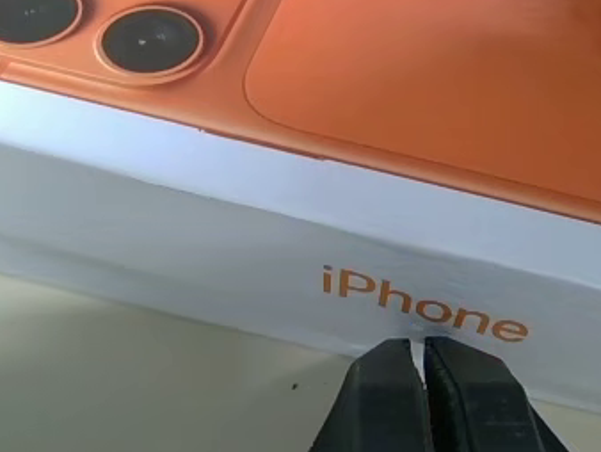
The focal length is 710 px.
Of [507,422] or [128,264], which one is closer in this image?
[507,422]

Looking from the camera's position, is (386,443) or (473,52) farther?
(473,52)

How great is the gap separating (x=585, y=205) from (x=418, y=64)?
0.098 ft

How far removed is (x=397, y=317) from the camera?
0.312 feet

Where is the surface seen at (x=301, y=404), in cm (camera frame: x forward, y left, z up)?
(11.1, 0.0, -2.9)

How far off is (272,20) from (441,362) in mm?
53

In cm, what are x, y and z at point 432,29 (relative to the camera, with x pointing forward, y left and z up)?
(10.1, -1.9, 2.8)

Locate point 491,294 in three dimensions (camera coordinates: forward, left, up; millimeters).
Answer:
(83, -23, -8)

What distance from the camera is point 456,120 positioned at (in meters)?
0.090

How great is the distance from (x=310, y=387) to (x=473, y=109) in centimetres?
5.1

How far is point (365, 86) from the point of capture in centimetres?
9.4

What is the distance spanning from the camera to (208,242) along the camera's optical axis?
94mm

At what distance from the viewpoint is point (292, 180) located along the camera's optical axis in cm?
8.4

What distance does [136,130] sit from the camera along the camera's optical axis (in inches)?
3.48

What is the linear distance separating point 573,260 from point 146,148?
0.052m

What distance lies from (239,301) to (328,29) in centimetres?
4.1

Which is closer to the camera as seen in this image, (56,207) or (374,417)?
(374,417)

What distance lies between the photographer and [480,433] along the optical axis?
0.067 meters

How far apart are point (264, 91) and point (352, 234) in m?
0.024

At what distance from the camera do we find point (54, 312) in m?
0.125

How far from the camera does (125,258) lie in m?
0.104
